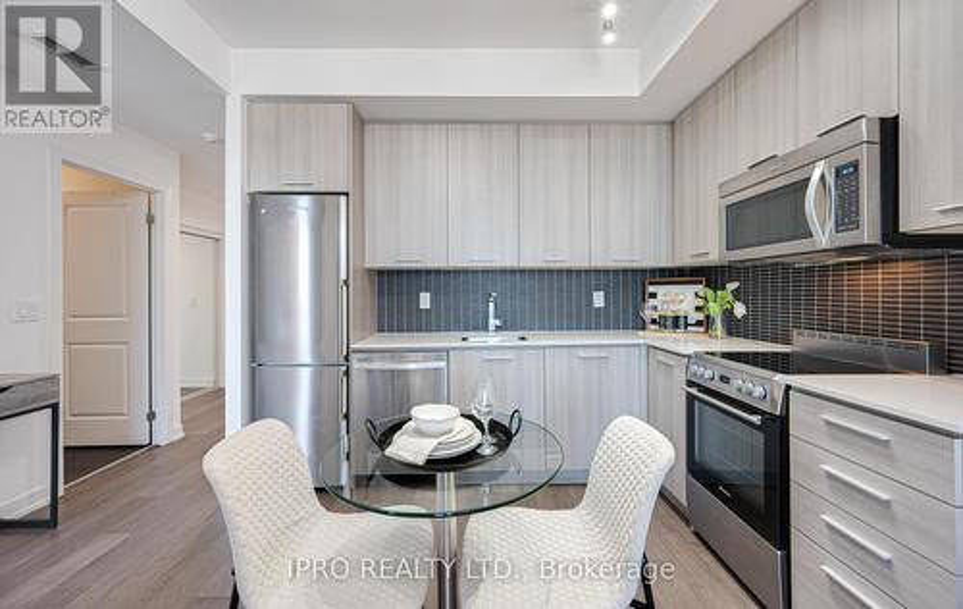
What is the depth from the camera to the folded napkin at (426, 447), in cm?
141.5
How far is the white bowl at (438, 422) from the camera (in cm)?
144.2
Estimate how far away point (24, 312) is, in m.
2.670
